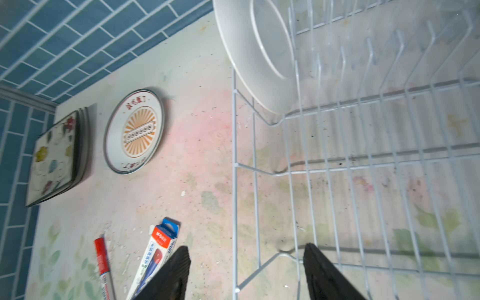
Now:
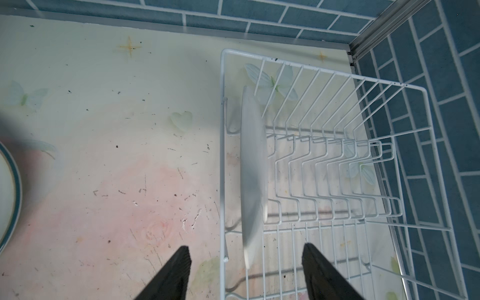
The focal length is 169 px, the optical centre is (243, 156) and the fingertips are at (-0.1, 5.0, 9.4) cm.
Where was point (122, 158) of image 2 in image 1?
[203, 92]
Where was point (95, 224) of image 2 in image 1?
[192, 131]
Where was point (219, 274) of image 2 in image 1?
[268, 159]
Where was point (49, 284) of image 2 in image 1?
[177, 162]
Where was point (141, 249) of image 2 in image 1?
[215, 143]
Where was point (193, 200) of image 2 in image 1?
[244, 108]
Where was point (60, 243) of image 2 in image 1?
[179, 142]
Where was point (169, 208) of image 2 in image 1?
[230, 116]
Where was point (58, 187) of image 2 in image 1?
[177, 115]
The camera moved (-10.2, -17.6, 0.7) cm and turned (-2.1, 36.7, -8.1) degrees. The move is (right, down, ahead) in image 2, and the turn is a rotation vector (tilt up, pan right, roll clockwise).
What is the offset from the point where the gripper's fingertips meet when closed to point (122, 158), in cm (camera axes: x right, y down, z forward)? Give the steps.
In image 1: (203, 92)
Lens distortion: small
Without the rotation = (203, 92) rotated by (2.1, -36.7, 8.1) degrees = (58, 34)
Parallax in y = 34 - 158 = -124 px
Pixels from centre = 34 - 156 = -122 px
Depth = (focal length * move down - pixels from centre * move ahead) / parallax = (169 * (-17.6) - (-122) * 0.7) / (-124) = (-2974.4 - (-85.4)) / (-124) = -2889 / (-124) = 23.3 cm
Right of the camera = (x - centre x) * depth / focal length = (122 - 243) * 23.3 / 169 = -16.7 cm
Down from the camera = (y - centre y) * depth / focal length = (158 - 156) * 23.3 / 169 = 0.3 cm
From the fingertips = (right, down, depth) - fingertips = (-16.7, 0.3, 23.3) - (-0.1, 5.0, 9.4) = (-16.6, -4.7, 13.9) cm
Between the fingers? no
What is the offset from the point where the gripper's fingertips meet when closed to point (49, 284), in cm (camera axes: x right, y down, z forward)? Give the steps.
In image 1: (177, 162)
Lens distortion: small
Without the rotation = (177, 162) rotated by (2.1, -36.7, 8.1) degrees = (-27, 129)
Parallax in y = 129 - 284 = -155 px
Pixels from centre = 129 - 156 = -27 px
Depth = (focal length * move down - pixels from centre * move ahead) / parallax = (169 * (-17.6) - (-27) * 0.7) / (-155) = (-2974.4 - (-18.9)) / (-155) = -2955.5 / (-155) = 19.1 cm
Right of the camera ≈ -22.2 cm
Down from the camera ≈ 13.5 cm
From the fingertips = (right, down, depth) - fingertips = (-22.2, 13.5, 19.1) - (-0.1, 5.0, 9.4) = (-22.1, 8.5, 9.7) cm
Between the fingers? no
